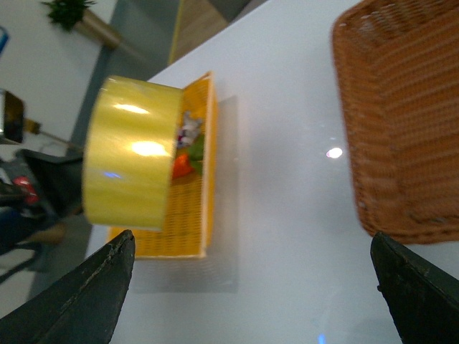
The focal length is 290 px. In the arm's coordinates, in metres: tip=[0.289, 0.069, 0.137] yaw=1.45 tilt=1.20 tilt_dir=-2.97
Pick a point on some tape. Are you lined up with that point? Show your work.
Tape: at (130, 165)
Spot straight below the gripper: (398, 322)
Error right in the image ≈ -0.072 m
Error up in the image ≈ 0.056 m
Image right, in the arm's axes = (cos(yaw), sin(yaw)) = (cos(1.45), sin(1.45)) = (0.121, 0.993)
Image up, in the arm's axes = (-sin(yaw), cos(yaw)) = (-0.993, 0.121)
Move = error right × image right + error up × image up = -0.072 × (0.121, 0.993) + 0.056 × (-0.993, 0.121) = (-0.064, -0.065) m
Target = tip + move = (0.289, 0.069) + (-0.064, -0.065) = (0.225, 0.004) m
Length of the move = √((-0.064)² + (-0.065)²) = 0.091 m
Lined up (within 0.02 m)? 0.091 ≥ 0.02, so no
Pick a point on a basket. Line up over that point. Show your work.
Basket: at (401, 122)
Spot straight below the gripper: (398, 322)
Error right in the image ≈ 0.072 m
Error up in the image ≈ 0.222 m
Image right, in the arm's axes = (cos(yaw), sin(yaw)) = (cos(1.45), sin(1.45)) = (0.121, 0.993)
Image up, in the arm's axes = (-sin(yaw), cos(yaw)) = (-0.993, 0.121)
Move = error right × image right + error up × image up = 0.072 × (0.121, 0.993) + 0.222 × (-0.993, 0.121) = (-0.212, 0.098) m
Target = tip + move = (0.289, 0.069) + (-0.212, 0.098) = (0.077, 0.167) m
Length of the move = √((-0.212)² + 0.098²) = 0.234 m
Lined up before the move (within 0.02 m)? 0.234 ≥ 0.02, so no
